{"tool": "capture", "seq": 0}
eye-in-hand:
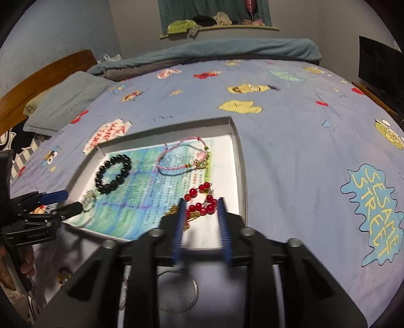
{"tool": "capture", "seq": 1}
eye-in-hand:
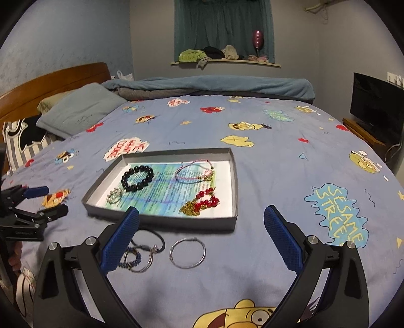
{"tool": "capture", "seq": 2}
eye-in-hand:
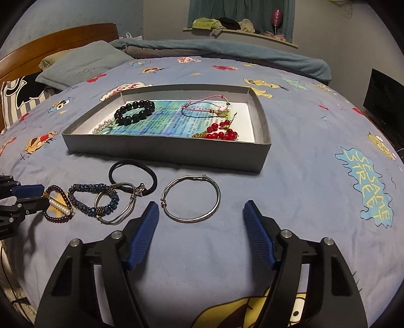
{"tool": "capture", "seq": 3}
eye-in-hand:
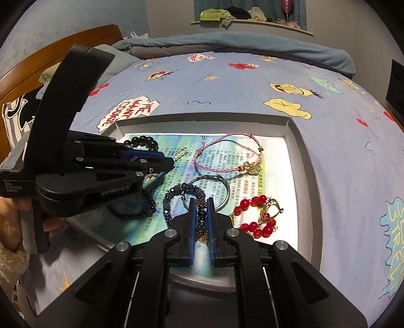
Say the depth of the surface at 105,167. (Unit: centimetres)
The depth is 10.2 centimeters.
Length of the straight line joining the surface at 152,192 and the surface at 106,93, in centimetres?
The distance is about 53.9 centimeters.
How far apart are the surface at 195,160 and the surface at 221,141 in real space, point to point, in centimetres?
I'd say 4.6 centimeters.
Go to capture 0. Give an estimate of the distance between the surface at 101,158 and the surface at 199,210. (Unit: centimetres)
That's roughly 26.8 centimeters.
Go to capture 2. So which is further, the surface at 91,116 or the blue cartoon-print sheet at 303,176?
It would be the surface at 91,116.
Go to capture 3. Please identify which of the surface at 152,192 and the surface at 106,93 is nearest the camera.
Going with the surface at 152,192.
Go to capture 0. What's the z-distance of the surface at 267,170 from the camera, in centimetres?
18.6 centimeters from the camera.
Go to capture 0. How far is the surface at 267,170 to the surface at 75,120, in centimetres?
About 80.4 centimeters, straight-line.
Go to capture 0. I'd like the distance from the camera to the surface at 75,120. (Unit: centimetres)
About 54.7 centimeters from the camera.
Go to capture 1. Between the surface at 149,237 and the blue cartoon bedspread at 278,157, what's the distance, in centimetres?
My estimate is 34.1 centimeters.
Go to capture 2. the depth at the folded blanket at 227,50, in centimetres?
The folded blanket at 227,50 sits about 86.6 centimeters away.
